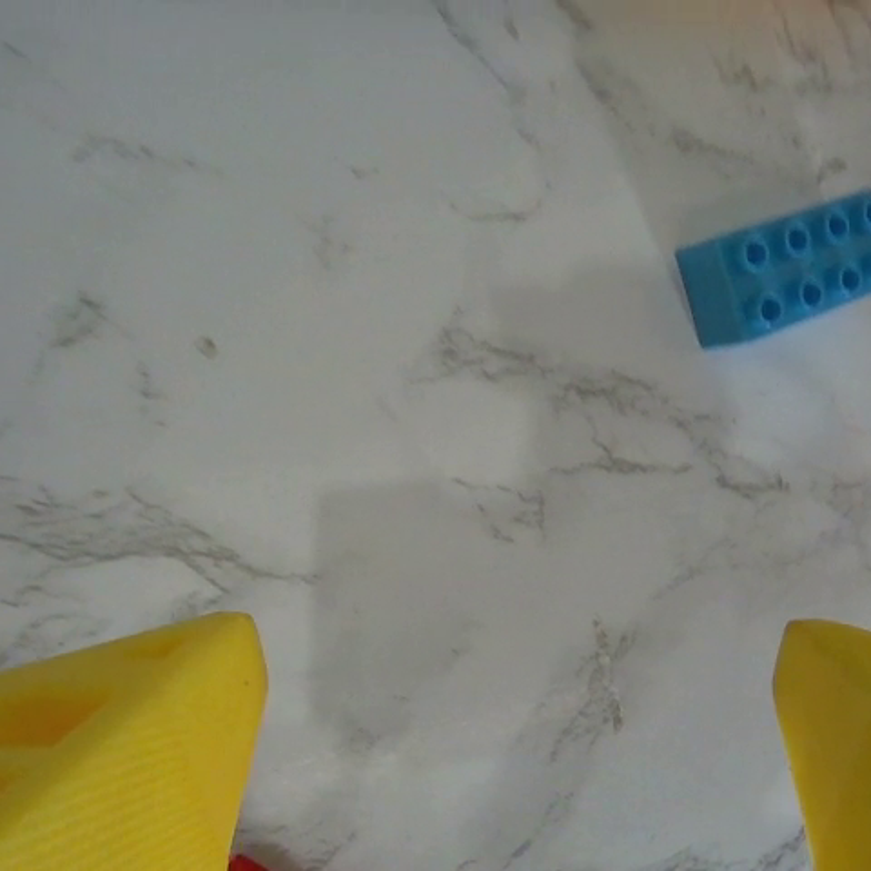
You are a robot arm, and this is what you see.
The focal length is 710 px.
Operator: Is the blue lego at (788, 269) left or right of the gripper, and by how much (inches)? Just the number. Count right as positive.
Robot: 3.0
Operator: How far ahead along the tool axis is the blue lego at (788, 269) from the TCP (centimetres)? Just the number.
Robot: 13.3
